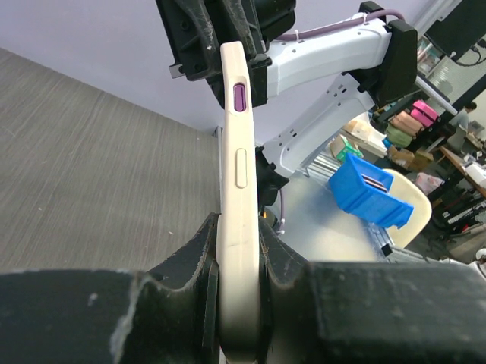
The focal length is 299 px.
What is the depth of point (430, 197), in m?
3.176
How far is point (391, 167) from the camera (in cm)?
360.6
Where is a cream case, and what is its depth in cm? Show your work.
Pixel: (239, 174)
Endpoints: (223, 200), (256, 200)
Size in pixels = 256 - 223 = 33 px
Actual size ≈ 1.1 cm
Depth = focal length × actual size / size in pixels = 299 × 1.1 / 33 = 10.0 cm
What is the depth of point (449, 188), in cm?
311.3
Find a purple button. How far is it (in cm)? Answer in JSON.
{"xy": [238, 96], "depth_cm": 12.9}
